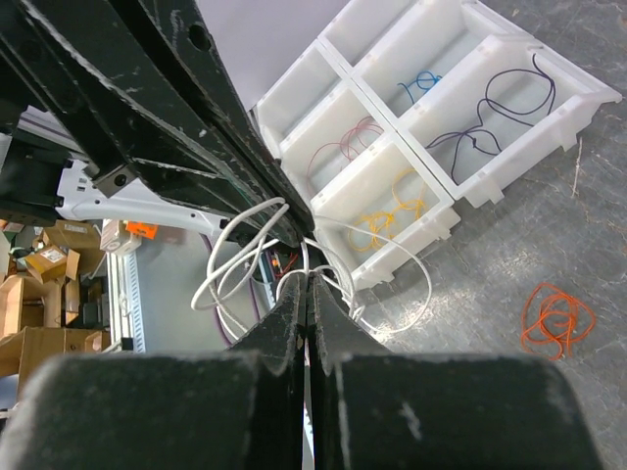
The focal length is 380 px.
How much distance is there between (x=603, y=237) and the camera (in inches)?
14.84

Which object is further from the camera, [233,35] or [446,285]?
[233,35]

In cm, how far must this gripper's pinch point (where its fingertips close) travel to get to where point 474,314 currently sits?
34.5

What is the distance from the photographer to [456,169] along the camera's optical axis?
1.577ft

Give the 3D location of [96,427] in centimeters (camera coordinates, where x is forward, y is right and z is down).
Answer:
(3.0, -1.7, 1.5)

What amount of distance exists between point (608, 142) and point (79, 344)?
2523 millimetres

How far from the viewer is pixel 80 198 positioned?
0.44 metres

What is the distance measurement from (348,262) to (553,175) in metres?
0.26

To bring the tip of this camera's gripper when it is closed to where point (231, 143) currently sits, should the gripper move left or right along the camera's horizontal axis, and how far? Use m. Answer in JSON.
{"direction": "left", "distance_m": 0.028}

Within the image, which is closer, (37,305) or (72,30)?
(72,30)

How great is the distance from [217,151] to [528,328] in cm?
38.7

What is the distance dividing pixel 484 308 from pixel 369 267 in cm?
13.5

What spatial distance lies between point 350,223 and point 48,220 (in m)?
0.38

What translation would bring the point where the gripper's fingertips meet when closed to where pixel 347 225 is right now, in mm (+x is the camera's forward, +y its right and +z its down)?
(388, 52, -32)

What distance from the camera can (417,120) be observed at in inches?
17.58

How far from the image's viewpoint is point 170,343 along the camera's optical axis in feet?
2.42

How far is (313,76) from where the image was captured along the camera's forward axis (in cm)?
61.8

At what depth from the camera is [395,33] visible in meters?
0.49

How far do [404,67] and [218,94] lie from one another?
0.46 meters

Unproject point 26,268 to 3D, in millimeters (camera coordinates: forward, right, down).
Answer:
(2565, -1929, 225)

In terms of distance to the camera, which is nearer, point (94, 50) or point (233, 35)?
point (94, 50)

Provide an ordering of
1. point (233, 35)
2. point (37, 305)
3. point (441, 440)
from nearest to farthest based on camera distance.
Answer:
1. point (441, 440)
2. point (233, 35)
3. point (37, 305)

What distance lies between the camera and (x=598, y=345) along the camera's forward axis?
359 mm

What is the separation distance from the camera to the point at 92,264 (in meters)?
2.56

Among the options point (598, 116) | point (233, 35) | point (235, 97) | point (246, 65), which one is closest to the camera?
point (235, 97)

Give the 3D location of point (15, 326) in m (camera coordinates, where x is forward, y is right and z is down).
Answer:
(2.279, -1.785, 0.548)

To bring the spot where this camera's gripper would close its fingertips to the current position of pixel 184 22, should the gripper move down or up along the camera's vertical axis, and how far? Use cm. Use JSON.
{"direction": "up", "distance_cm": 9.2}
